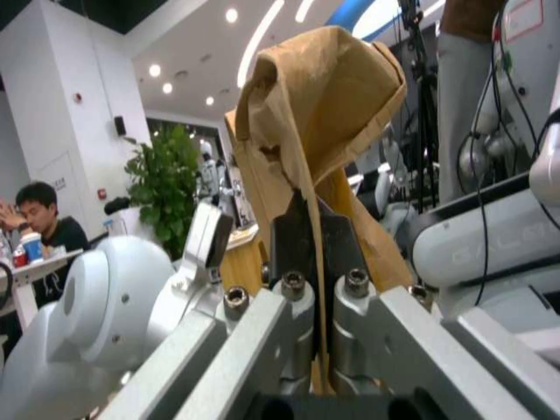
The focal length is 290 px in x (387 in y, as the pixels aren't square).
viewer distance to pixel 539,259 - 71 centimetres
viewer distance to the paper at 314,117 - 14 centimetres
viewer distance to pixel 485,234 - 72 centimetres
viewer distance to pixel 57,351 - 26 centimetres
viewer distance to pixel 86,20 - 342 centimetres
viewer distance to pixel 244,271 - 202 centimetres
